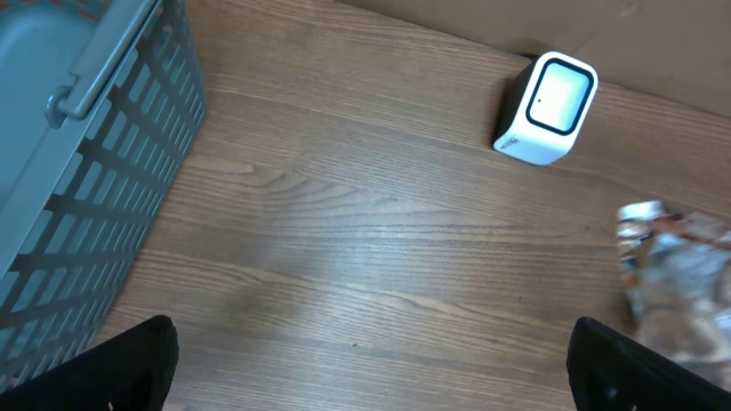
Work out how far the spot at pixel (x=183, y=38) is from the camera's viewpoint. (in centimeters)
29.6

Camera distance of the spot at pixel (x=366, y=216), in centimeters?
48.1

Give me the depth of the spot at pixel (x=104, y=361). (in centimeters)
7.1

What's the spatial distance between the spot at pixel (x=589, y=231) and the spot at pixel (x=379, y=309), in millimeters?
331

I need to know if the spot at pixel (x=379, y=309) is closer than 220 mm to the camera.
no

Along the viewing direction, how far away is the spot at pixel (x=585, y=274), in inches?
20.8

